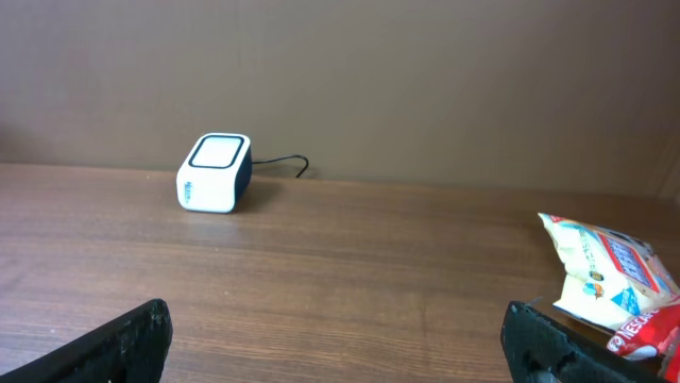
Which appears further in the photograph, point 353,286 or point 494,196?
point 494,196

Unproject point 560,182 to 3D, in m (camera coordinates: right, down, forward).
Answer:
(0.406, -0.015, 0.620)

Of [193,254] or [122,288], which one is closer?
[122,288]

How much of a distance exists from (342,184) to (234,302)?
1.048 feet

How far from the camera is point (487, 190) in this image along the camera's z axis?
2.010ft

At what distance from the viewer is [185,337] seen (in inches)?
12.36

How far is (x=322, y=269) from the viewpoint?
0.41 metres

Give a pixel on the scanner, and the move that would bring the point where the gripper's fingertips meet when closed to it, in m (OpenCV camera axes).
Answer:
(214, 172), offset (-0.177, -0.061, 0.404)

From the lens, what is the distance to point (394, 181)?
0.64m

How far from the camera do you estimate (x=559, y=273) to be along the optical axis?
41.0 cm

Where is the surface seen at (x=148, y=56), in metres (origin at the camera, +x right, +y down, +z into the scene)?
(-0.317, -0.225, 0.576)

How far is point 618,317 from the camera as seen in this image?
0.31 metres

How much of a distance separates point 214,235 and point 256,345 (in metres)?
0.20

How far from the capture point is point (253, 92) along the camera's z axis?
0.59m

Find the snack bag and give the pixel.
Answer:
(606,279)

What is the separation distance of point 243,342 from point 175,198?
0.33 metres

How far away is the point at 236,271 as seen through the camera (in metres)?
0.40

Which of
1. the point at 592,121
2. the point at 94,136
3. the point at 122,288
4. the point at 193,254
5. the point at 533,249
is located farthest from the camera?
the point at 94,136

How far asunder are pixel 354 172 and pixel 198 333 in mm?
397
